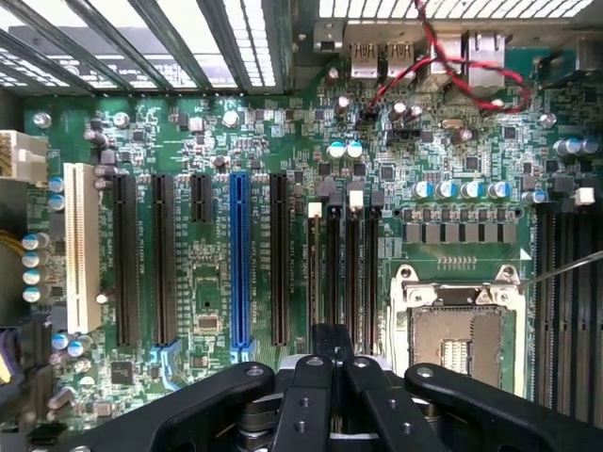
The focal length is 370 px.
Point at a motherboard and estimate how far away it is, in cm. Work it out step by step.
Position in the image: (214, 226)
Endpoints: (29, 258), (535, 223)
Apparent size = sqrt((535 - 29)**2 + (258 - 223)**2) = 507 px
True size ~ 27.0 cm
Distance from the camera = focal length * true size / apparent size = 370 * 27.0 / 507 = 19.7 cm
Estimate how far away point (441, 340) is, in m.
0.201
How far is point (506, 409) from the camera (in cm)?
8.5
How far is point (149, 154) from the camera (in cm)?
19.8
